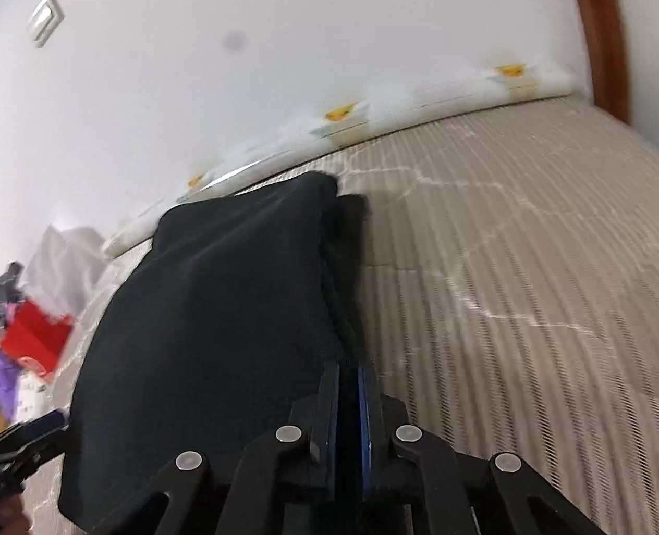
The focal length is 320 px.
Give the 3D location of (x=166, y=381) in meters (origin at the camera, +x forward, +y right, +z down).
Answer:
(0.160, -0.095, 0.064)

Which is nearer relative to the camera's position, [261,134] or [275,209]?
[275,209]

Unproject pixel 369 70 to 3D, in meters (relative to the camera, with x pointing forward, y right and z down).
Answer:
(0.430, 0.058, -0.309)

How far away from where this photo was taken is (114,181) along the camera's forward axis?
0.540 meters

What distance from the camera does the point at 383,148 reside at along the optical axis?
1.244ft

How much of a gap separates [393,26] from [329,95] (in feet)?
0.509

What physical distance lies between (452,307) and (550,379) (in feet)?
0.247

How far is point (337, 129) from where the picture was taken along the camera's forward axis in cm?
41.5

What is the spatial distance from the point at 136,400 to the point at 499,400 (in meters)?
0.207

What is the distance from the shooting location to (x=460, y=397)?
0.143 m

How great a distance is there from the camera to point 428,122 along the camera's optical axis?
390 millimetres

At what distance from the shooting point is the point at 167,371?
164 mm

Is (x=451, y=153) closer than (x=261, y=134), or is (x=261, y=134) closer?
(x=451, y=153)

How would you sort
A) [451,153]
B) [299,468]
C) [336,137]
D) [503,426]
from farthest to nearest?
[336,137] > [451,153] > [503,426] > [299,468]

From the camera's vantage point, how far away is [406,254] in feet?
0.758

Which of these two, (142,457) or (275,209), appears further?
(275,209)

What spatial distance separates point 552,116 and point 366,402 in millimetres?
403

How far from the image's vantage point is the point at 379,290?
8.54 inches

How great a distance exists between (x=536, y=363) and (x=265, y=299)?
14.8 centimetres

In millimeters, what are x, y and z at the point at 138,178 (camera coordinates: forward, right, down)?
(541, -378, -179)

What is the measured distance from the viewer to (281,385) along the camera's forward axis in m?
0.135

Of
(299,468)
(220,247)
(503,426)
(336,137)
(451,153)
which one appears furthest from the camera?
(336,137)

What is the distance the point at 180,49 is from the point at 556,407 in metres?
0.630
